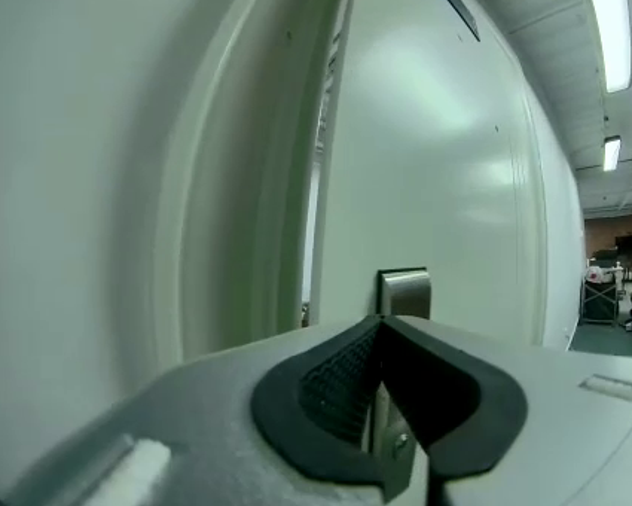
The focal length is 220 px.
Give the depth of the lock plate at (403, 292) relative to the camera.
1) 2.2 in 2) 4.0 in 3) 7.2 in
3
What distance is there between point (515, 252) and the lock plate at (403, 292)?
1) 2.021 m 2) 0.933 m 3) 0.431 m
3
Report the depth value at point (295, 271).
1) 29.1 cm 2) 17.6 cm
2
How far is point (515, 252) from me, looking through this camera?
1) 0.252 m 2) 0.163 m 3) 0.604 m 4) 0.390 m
4
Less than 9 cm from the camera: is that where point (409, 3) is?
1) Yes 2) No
2
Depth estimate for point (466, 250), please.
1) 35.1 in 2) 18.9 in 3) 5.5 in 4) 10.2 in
4
